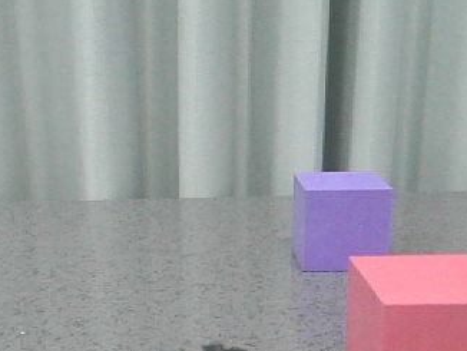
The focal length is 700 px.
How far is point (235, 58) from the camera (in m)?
0.687
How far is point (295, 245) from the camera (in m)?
0.524
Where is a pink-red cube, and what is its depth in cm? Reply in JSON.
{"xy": [437, 325], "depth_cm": 28.8}
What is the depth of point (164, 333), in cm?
40.3
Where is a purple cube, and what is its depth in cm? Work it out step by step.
Pixel: (343, 208)
Opposite edges: (343, 172), (343, 270)
Span in the image = 270 - 172 = 98 px
Physical span ≈ 7.3 cm
Depth = focal length · physical span / span in the image = 700 · 7.3 / 98 = 52.1 cm
